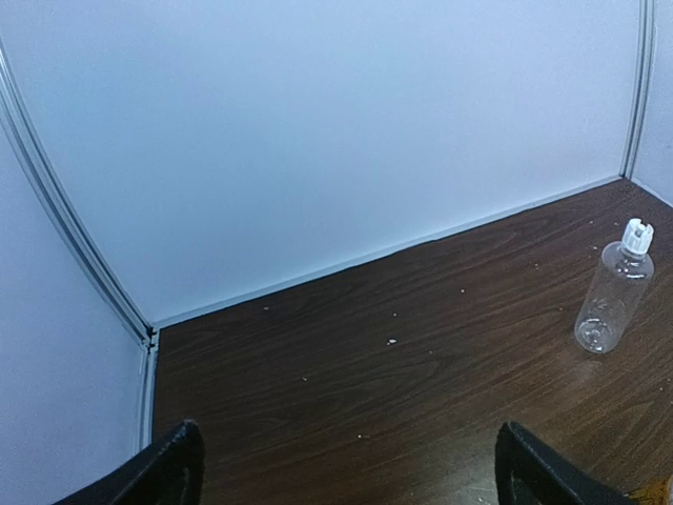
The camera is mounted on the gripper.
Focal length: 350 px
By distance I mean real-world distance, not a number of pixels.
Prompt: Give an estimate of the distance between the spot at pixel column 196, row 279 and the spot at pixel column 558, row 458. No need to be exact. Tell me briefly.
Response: It's about 58 cm.

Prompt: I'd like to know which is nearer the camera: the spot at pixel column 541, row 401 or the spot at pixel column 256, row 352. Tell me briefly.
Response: That would be the spot at pixel column 541, row 401.

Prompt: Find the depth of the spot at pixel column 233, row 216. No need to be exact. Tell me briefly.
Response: Close to 52 cm.

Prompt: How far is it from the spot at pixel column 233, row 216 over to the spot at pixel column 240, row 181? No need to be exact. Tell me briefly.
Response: I get 6 cm.

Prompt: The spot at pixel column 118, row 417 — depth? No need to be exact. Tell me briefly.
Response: Its depth is about 39 cm.

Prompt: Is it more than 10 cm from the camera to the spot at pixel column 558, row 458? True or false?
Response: false

